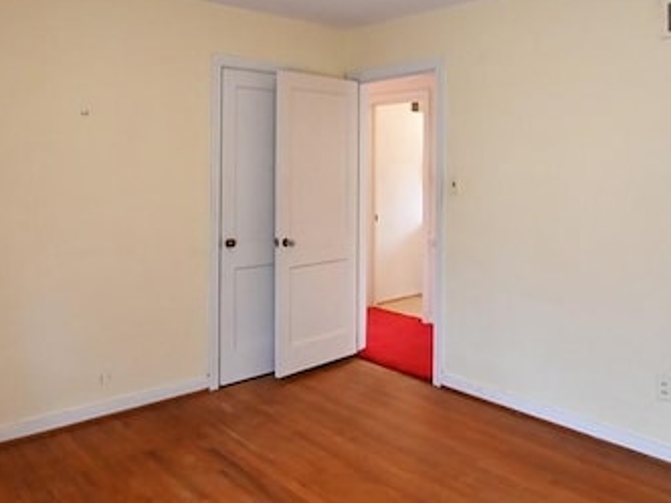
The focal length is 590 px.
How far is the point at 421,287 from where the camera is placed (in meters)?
6.91

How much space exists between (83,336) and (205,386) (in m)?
0.89

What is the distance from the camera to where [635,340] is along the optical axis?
309 centimetres

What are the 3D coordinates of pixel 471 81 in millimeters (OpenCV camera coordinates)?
(864, -1080, 3640)

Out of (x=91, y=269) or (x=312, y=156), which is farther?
(x=312, y=156)

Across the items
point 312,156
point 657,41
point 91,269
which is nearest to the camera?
point 657,41

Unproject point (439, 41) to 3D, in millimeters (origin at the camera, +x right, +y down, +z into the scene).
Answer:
(691, -1399, 3786)

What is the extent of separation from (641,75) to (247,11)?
2.44m

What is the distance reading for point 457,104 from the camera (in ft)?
12.2

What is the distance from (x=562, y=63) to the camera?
126 inches

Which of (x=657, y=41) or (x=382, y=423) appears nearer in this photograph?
(x=657, y=41)

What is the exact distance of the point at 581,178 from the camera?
3198 mm

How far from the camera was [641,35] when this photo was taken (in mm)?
2871

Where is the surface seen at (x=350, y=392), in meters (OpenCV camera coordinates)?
(0.10, 0.90, 3.96)

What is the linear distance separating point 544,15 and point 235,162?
7.02ft

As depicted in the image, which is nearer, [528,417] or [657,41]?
[657,41]

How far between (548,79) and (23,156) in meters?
2.91

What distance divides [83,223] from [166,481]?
1456mm

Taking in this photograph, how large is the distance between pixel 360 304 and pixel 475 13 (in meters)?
2.32

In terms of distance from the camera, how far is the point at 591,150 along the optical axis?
3139 mm

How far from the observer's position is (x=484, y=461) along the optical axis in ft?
10.0

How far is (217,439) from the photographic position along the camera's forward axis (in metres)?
3.29

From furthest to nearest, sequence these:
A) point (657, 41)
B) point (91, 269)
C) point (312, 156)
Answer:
point (312, 156) > point (91, 269) > point (657, 41)
